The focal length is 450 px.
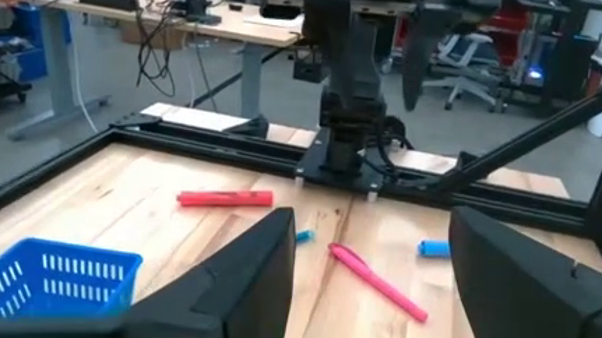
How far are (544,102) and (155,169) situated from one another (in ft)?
12.16

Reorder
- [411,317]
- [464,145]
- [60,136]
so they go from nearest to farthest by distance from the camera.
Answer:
[411,317]
[60,136]
[464,145]

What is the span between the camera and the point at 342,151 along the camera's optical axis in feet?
2.09

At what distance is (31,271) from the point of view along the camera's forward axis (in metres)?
0.43

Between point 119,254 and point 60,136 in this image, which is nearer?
point 119,254

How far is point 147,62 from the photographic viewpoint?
215.9cm

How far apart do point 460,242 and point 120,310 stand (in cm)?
37.0

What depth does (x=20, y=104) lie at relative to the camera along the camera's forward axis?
3002 mm

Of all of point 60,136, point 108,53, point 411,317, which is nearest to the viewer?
point 411,317

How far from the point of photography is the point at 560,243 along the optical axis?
0.58m

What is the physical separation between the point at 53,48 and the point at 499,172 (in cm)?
268.9

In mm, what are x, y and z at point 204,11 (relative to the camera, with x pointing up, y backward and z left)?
(710, -2048, 431)

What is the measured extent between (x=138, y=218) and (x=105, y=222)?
0.04 metres

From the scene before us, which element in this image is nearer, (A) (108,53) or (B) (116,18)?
(B) (116,18)

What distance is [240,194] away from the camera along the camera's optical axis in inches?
23.66

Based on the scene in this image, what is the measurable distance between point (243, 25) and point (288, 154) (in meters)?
1.44

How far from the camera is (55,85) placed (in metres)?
2.77

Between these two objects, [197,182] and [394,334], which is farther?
[197,182]

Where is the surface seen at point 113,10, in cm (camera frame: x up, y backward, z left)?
(68.9, -199.2, 80.8)

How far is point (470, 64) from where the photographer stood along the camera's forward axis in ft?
12.49

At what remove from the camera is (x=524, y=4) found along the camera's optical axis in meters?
3.40

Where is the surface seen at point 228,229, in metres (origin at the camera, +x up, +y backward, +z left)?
(-0.073, -0.556, 0.086)

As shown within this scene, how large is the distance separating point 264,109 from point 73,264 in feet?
8.72
